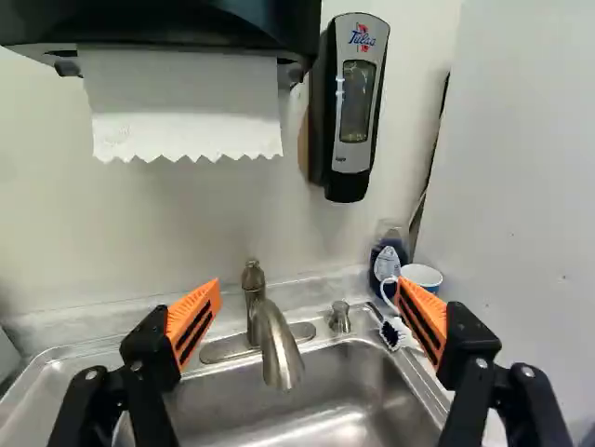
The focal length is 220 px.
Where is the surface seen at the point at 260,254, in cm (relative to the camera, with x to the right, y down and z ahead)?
(-11.3, 5.6, 55.0)

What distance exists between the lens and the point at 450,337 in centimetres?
11.4

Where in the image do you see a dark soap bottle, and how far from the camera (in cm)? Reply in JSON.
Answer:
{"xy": [390, 265], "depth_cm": 55.6}

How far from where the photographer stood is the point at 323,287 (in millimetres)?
606

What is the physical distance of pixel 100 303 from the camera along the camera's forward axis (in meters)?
0.490

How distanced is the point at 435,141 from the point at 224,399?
76.2cm

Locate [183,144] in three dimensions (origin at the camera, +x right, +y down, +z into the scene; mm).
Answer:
(-139, -99, 251)

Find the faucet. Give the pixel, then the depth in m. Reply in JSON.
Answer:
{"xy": [280, 349], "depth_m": 0.274}

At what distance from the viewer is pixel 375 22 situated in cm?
33.4

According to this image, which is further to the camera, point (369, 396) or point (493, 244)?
point (369, 396)

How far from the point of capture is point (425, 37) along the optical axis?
445 millimetres

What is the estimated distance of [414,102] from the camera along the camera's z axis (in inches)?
19.53

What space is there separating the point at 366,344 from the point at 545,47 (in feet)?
1.937

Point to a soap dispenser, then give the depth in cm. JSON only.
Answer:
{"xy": [358, 103], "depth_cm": 37.8}

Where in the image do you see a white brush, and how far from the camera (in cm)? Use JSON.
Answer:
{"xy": [399, 331], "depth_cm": 47.3}

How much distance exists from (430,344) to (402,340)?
1.304 ft

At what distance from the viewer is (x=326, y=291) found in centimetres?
61.4

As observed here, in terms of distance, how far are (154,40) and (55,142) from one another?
1.090ft

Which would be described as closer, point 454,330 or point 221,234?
point 454,330

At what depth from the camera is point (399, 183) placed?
1.874 ft

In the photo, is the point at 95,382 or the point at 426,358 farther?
the point at 426,358
